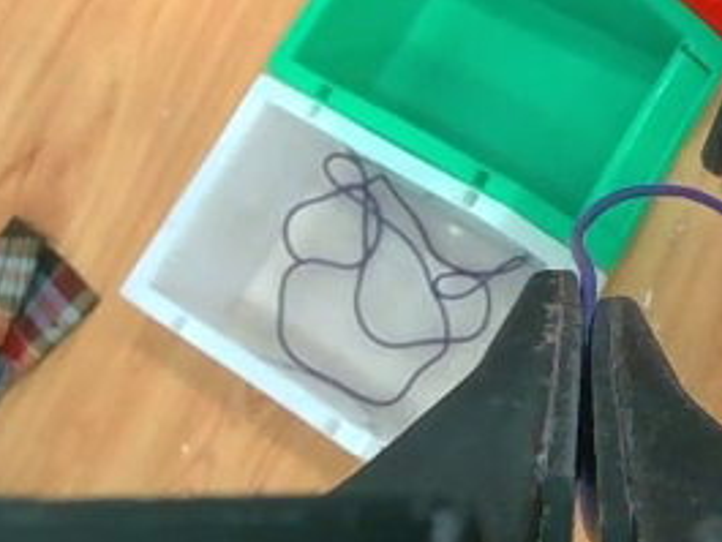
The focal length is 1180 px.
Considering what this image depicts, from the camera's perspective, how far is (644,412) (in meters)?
0.098

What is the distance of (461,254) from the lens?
0.586 meters

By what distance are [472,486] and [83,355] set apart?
593mm

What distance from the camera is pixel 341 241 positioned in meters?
0.613

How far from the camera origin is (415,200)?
1.974ft

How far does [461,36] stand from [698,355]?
0.208m

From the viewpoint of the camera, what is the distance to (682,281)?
54.3 cm

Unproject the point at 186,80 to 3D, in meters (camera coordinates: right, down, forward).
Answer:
(-0.093, -0.106, 0.673)

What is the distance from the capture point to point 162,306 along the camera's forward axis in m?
0.555

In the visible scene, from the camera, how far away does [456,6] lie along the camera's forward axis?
24.29 inches

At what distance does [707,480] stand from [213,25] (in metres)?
0.620

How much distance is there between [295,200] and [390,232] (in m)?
0.052

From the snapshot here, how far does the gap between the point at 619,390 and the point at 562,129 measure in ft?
1.604

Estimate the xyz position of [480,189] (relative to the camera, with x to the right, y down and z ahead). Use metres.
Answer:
(0.053, -0.035, 0.507)

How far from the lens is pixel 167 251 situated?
22.09 inches

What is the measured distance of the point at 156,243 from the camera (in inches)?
22.13

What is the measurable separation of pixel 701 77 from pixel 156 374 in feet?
1.033

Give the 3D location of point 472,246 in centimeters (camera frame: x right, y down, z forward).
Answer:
(5.7, -1.2, 58.5)
